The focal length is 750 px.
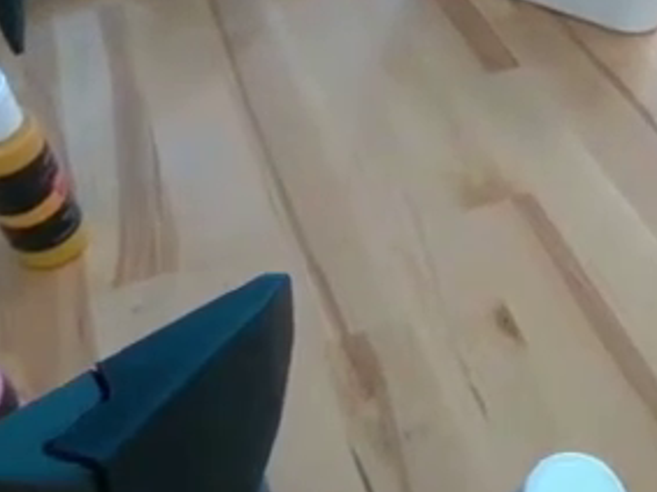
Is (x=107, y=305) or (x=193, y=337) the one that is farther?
(x=107, y=305)

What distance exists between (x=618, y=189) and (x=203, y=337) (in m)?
0.339

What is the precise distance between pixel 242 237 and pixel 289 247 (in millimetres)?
24

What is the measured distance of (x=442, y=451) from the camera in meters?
0.305

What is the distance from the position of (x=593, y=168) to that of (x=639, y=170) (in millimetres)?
25

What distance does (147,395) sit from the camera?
74 millimetres

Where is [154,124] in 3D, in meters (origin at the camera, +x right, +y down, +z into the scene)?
(-0.096, -0.069, 0.442)

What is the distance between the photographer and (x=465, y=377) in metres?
0.323

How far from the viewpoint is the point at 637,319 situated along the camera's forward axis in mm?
331

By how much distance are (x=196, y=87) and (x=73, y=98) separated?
0.070 m

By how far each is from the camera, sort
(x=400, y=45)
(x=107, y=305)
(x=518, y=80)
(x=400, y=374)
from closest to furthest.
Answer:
1. (x=400, y=374)
2. (x=107, y=305)
3. (x=518, y=80)
4. (x=400, y=45)

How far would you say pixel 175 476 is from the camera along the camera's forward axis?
75mm

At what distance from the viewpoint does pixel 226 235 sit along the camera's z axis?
1.262 feet

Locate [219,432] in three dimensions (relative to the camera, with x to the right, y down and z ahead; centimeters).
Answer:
(-1.1, 2.0, 8.5)

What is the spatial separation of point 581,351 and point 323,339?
114 millimetres

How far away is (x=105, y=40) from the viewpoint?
0.496 metres

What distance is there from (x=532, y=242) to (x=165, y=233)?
18.1 centimetres

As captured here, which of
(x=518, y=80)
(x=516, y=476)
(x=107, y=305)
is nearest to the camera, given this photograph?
(x=516, y=476)

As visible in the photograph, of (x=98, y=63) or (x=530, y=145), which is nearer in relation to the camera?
(x=530, y=145)

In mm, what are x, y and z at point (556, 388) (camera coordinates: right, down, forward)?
(97, 61, 315)

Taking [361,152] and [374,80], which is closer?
[361,152]

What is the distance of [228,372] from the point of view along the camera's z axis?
85 millimetres

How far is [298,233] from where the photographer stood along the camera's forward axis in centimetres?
38.2
